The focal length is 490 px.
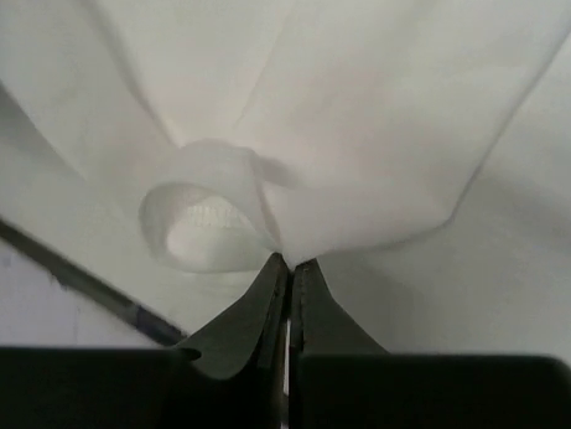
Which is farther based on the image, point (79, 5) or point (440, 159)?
point (79, 5)

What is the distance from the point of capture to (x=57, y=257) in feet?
0.784

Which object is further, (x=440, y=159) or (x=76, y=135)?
(x=76, y=135)

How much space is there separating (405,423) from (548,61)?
149 millimetres

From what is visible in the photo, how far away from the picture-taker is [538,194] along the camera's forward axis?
0.155m

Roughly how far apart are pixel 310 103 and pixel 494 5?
6.7 cm

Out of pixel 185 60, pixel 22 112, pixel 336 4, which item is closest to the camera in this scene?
pixel 336 4

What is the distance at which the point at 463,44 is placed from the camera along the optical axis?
15.1 cm

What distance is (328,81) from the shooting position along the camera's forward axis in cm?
16.9

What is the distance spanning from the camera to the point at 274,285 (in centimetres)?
11.4

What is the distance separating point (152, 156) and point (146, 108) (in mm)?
20

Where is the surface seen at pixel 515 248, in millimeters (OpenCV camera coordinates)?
(79, 12, 162)

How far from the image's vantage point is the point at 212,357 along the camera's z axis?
0.074 metres

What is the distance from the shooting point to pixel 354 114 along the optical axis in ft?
0.555

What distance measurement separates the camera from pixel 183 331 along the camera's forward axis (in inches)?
8.87

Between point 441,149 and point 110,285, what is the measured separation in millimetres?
162

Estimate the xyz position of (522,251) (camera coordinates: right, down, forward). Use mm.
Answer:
(81, 13, 161)

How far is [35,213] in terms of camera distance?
237 mm

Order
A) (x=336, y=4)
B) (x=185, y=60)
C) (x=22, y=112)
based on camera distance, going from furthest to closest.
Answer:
(x=22, y=112), (x=185, y=60), (x=336, y=4)

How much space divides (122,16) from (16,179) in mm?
97

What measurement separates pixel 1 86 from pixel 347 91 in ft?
0.516

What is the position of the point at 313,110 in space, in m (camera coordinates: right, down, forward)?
(0.010, -0.037, 0.174)

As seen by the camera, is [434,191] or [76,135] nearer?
[434,191]
